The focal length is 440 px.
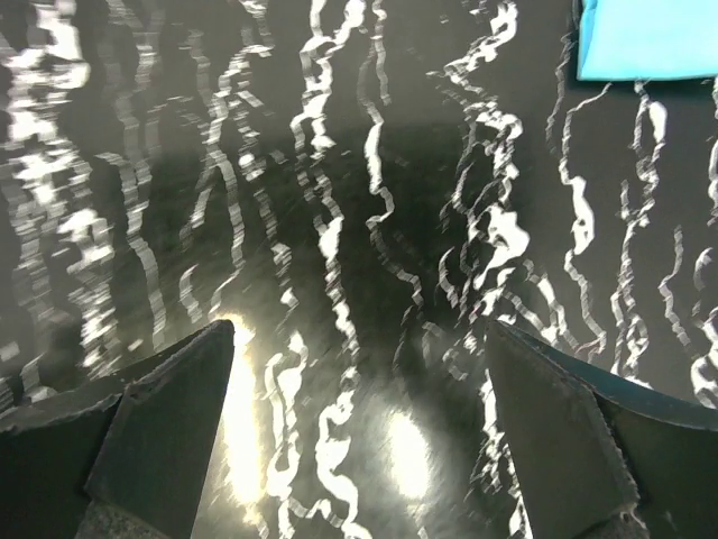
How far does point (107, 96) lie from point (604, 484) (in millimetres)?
383

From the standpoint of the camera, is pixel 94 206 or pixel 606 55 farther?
pixel 94 206

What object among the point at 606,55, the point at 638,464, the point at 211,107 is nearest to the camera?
the point at 638,464

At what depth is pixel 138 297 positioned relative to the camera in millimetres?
329

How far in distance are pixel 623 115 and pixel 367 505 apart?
1.096 ft

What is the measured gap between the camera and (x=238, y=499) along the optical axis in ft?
1.078

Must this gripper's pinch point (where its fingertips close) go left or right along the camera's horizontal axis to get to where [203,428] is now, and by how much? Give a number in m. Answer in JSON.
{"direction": "left", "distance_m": 0.043}

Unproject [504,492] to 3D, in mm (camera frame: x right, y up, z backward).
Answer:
(102, -158, -315)

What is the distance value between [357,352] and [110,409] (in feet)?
0.810

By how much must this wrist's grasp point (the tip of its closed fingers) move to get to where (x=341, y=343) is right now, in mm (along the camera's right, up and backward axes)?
(-14, -30, -171)

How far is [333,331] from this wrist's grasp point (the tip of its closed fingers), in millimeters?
173

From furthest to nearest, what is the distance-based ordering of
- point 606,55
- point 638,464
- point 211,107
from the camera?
1. point 211,107
2. point 606,55
3. point 638,464

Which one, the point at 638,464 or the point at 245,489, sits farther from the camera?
the point at 245,489

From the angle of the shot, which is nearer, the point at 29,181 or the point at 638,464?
the point at 638,464

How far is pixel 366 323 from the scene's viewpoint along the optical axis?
318 millimetres

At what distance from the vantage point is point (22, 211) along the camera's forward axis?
13.11 inches

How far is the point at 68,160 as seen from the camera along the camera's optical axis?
1.082 ft

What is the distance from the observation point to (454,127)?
31.1cm

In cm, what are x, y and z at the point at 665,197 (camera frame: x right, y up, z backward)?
(21.1, 5.4, -30.3)

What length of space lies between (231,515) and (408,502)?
13.4 cm

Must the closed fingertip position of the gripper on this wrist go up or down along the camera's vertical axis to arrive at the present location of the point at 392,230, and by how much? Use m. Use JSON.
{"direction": "up", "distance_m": 0.051}

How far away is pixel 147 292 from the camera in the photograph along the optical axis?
0.328 meters

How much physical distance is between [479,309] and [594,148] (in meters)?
0.138

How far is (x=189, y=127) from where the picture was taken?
32.3cm

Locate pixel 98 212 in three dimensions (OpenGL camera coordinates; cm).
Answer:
(-20.1, 4.7, -32.9)

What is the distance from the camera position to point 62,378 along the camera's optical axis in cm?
33.5

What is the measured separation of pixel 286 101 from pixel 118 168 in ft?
0.449
